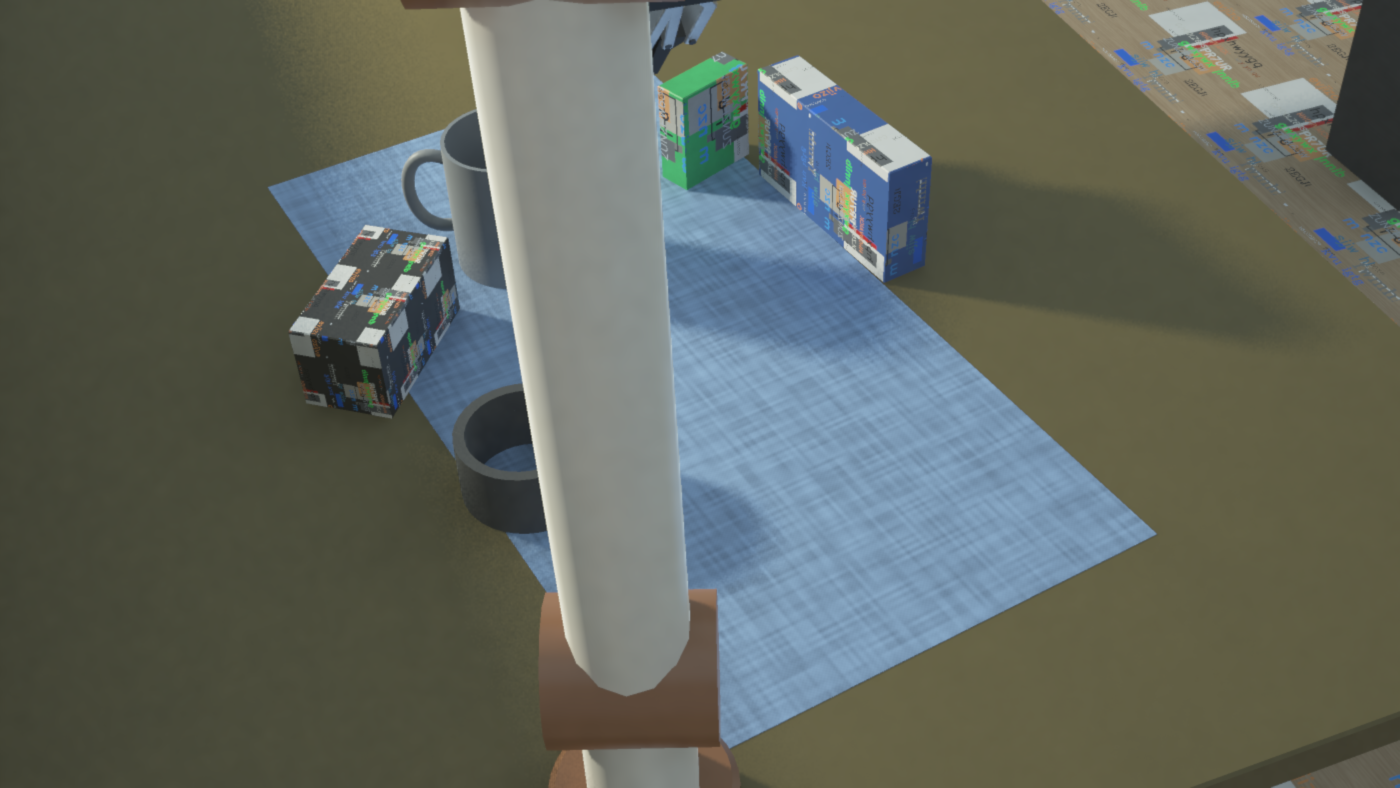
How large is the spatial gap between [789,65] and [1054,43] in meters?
0.323

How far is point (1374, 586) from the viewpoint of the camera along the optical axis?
1.023m

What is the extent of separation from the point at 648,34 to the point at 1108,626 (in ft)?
1.923

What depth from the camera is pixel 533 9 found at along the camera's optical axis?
50.6cm

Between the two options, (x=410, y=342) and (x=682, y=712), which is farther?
(x=410, y=342)

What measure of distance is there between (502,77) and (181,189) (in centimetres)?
92.6

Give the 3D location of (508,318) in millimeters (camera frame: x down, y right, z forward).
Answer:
(-55, -140, 1242)

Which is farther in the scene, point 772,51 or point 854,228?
point 772,51

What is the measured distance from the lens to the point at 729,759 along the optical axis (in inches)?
35.54

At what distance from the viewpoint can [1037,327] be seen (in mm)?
1214

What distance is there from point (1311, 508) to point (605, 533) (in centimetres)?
56.6

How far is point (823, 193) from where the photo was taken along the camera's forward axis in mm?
1286

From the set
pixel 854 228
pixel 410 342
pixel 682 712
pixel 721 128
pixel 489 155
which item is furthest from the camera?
pixel 721 128

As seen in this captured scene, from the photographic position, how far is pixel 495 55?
0.526 metres

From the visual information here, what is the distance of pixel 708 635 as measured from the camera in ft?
2.619

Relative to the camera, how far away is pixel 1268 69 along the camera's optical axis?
2.801 metres

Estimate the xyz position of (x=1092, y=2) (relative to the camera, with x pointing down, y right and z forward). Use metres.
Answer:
(-0.689, 0.691, 2.985)

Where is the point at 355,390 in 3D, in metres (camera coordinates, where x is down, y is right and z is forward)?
(-0.002, -0.235, 1.155)

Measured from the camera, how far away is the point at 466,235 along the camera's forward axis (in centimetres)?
124.9

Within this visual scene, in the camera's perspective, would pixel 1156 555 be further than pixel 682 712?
Yes

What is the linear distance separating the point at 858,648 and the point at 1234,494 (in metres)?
0.276

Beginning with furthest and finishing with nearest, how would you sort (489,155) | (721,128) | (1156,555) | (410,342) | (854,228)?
(721,128)
(854,228)
(410,342)
(1156,555)
(489,155)

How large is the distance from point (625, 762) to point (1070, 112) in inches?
31.45
